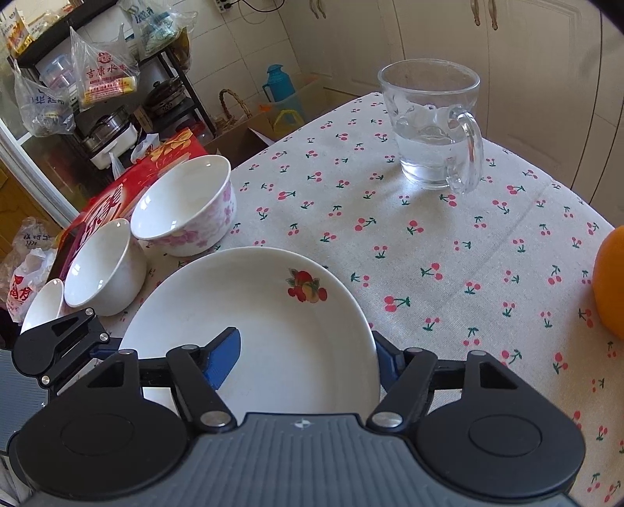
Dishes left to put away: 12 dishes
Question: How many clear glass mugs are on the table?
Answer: There is one clear glass mug on the table.

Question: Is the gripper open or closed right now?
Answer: The gripper is open.

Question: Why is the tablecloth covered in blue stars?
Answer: It isn't; it has small red cherries.

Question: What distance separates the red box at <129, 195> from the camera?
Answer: 47.7 centimetres

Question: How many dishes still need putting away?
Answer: There are 12 dishes left to put away.

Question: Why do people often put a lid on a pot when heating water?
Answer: A lid keeps the heat in, so the water boils faster.

